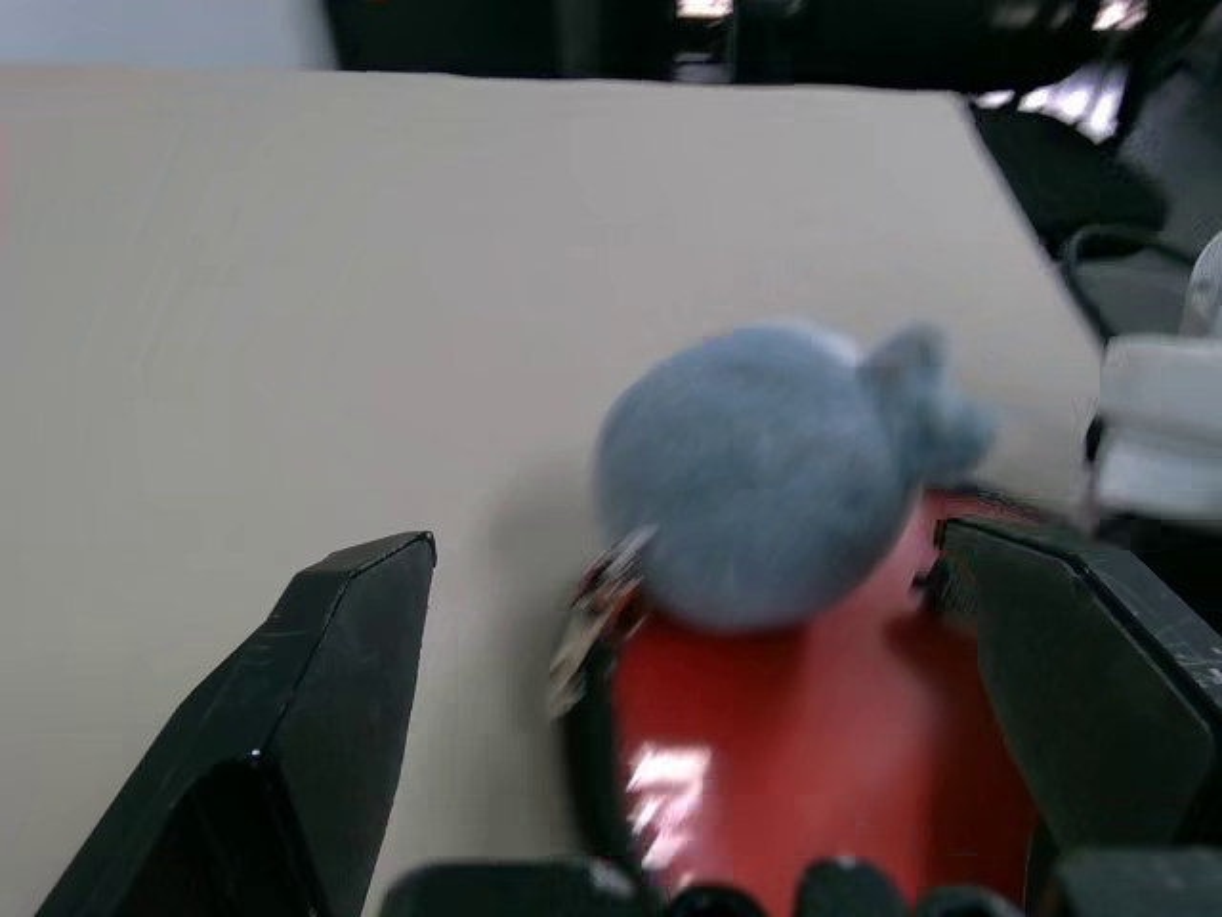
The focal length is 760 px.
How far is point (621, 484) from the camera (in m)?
0.190
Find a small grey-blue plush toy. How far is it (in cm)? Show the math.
Pixel: (774, 453)
Opposite edges: (643, 552), (943, 351)
Apparent span = √((943 − 643)² + (552 − 351)²) = 361 px
True span ≈ 8.4 cm
Depth = focal length × true span ÷ apparent span = 760 × 8.4 ÷ 361 = 17.7 cm
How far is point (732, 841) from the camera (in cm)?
17.9
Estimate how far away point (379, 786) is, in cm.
7.8
